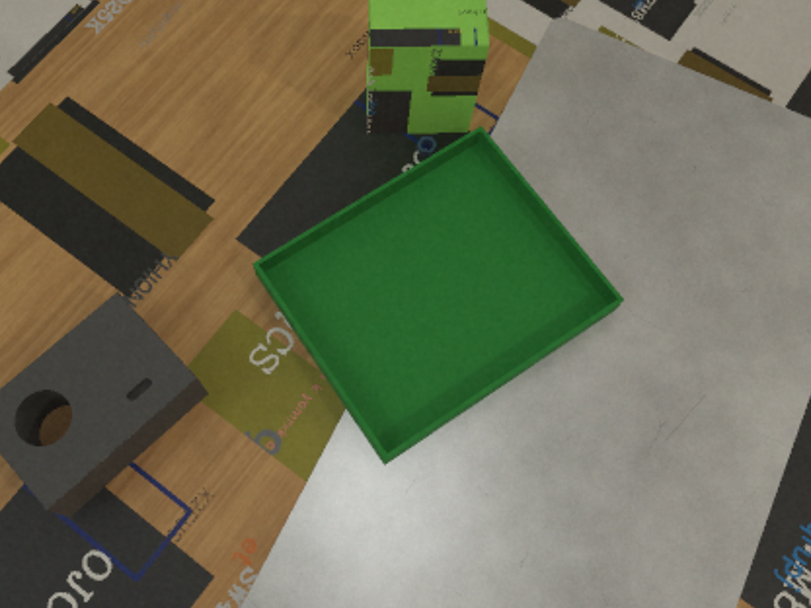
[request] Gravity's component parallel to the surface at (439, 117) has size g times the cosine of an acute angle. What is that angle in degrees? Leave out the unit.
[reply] 0
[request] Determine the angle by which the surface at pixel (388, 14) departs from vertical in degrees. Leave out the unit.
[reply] 90
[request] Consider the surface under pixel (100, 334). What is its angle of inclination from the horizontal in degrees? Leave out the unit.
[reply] 0
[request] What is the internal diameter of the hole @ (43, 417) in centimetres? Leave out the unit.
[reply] 2.6
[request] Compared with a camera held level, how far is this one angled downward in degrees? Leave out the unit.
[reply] 70
